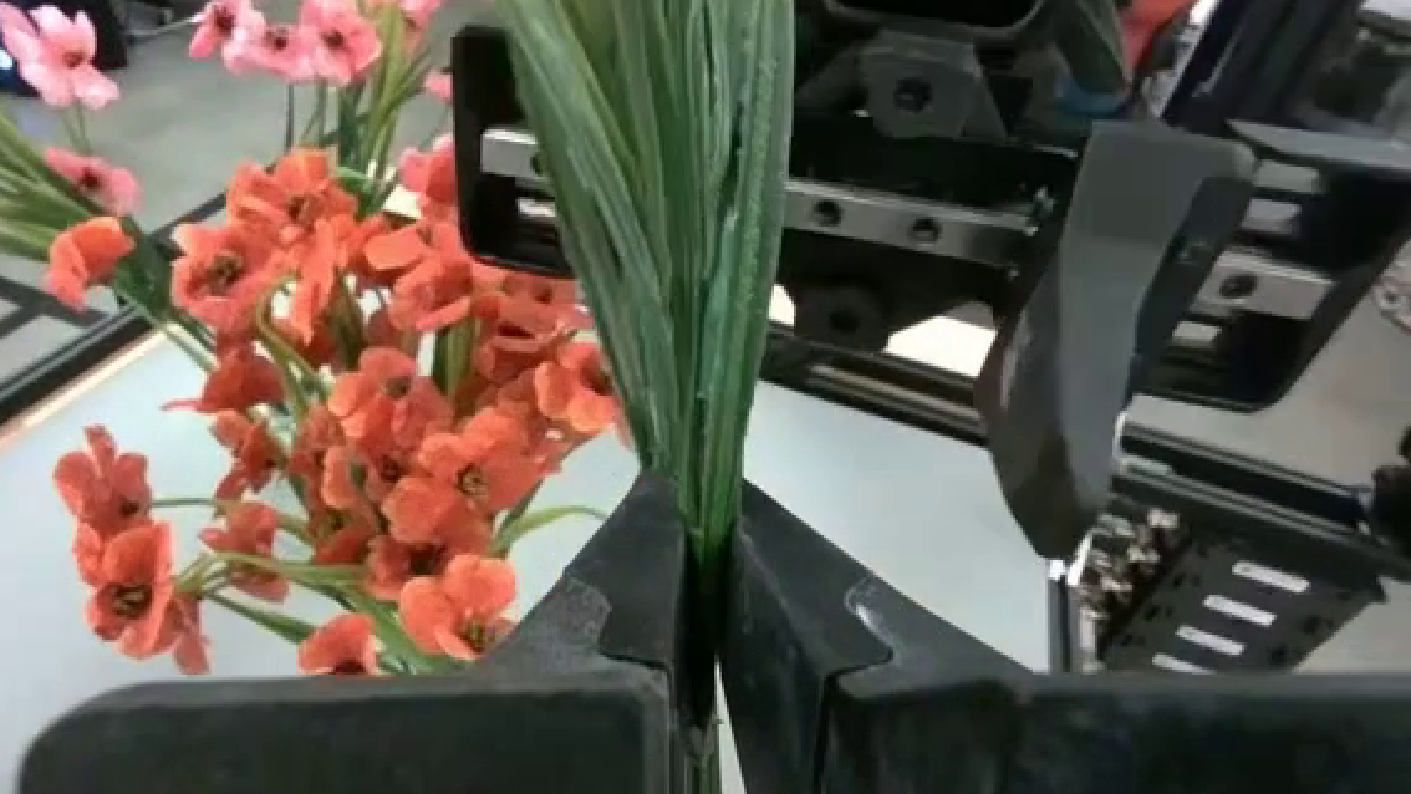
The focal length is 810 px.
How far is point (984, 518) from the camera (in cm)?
58.8
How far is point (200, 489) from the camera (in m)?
0.55
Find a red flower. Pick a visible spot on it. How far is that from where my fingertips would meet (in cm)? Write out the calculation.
Where the fingertips would meet: pixel (697, 514), depth ≈ 11.0 cm
Red flower: pixel (451, 606), depth ≈ 18.9 cm
Ahead = object depth - fingertip depth = 18.9 - 11.0 = 7.9 cm
Right of the fingertips ≈ -5.0 cm
Down from the fingertips ≈ 3.5 cm
Total distance = √(ahead² + right² + down²) = √(7.9² + (-5.0)² + 3.5²) = 10.0 cm
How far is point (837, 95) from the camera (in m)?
0.16
